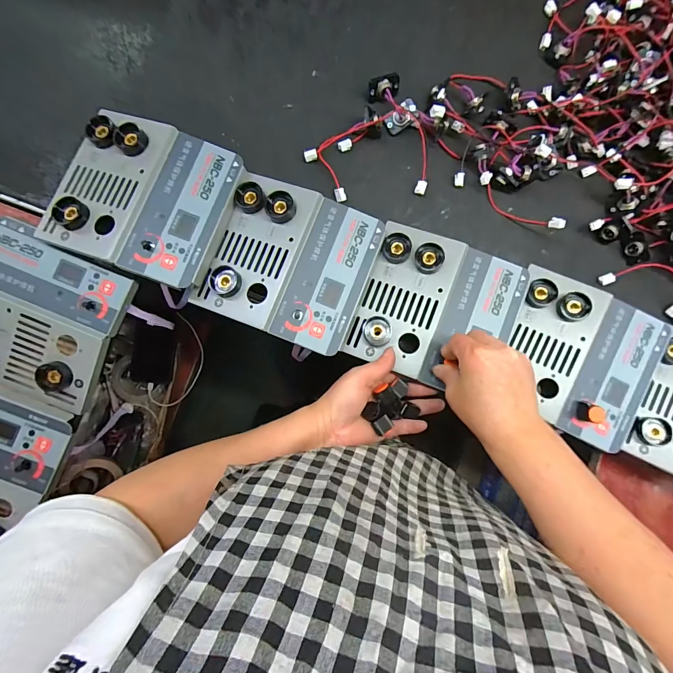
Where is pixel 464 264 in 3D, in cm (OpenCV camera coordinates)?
(13.8, -7.7, 39.6)

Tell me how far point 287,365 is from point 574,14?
901mm

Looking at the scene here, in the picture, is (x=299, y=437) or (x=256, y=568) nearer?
(x=256, y=568)

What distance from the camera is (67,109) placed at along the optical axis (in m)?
0.41

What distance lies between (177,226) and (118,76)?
21.5 centimetres

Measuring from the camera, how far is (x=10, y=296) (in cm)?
36.9

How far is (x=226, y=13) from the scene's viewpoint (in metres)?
0.44

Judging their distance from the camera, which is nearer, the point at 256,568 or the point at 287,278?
the point at 256,568

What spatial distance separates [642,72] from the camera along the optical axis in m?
0.43

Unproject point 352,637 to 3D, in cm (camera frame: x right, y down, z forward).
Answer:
(0.6, 12.3, 15.0)

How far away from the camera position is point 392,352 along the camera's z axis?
0.38 meters

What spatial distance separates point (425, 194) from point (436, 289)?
0.13m

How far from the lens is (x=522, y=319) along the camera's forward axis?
412 mm

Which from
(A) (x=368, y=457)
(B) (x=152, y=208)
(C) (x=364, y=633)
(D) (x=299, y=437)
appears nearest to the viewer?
(C) (x=364, y=633)

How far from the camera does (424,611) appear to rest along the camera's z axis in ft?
0.55

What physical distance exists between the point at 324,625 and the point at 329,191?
1.274 feet

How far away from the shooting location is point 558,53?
46.4 cm

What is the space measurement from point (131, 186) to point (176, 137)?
0.07 meters

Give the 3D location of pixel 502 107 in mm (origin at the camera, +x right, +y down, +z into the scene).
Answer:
(201, -276, 445)

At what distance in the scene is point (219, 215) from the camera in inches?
15.15

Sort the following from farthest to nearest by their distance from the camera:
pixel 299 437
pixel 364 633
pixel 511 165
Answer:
pixel 511 165 > pixel 299 437 > pixel 364 633

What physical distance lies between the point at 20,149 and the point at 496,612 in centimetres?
58.0

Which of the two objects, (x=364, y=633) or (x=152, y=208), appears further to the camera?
(x=152, y=208)
